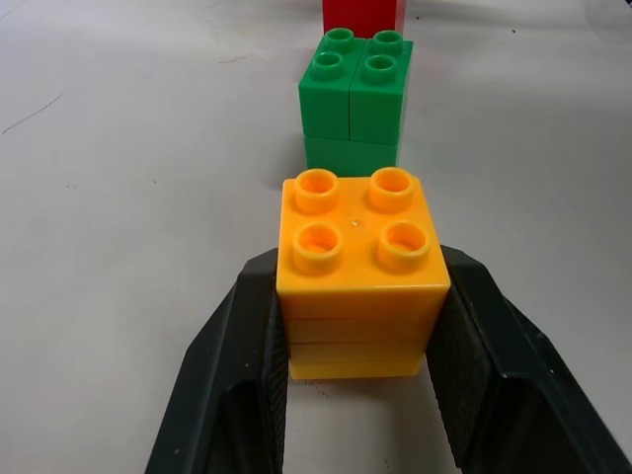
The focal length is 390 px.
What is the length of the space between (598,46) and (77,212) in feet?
0.785

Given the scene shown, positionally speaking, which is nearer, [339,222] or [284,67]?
[339,222]

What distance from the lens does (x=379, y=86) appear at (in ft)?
0.367

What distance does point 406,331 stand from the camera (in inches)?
3.23

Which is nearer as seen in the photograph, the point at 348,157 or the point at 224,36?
the point at 348,157

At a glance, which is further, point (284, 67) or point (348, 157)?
point (284, 67)

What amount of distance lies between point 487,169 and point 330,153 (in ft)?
0.185

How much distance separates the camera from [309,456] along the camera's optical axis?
83 mm

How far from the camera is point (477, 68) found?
178 mm

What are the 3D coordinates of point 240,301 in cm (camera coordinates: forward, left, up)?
(7.1, 1.4, -1.2)

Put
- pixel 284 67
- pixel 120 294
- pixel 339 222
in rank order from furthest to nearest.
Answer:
pixel 284 67 → pixel 120 294 → pixel 339 222

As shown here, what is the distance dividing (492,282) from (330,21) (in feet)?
0.443

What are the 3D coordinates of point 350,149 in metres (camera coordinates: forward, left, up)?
(0.125, -0.011, 0.028)

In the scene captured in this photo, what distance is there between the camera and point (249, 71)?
191 millimetres

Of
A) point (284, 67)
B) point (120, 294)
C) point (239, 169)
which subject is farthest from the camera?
point (284, 67)

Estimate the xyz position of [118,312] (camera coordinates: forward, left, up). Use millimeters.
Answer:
(110, 56, -21)

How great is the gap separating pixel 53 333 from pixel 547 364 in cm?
11.9

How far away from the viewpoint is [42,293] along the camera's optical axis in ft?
0.380

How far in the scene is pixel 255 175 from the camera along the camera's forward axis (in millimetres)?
143

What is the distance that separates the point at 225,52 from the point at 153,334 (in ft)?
0.523

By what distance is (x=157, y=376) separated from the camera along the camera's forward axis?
9.7 cm

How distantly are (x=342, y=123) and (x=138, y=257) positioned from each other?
0.076 m

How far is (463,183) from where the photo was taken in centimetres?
13.3
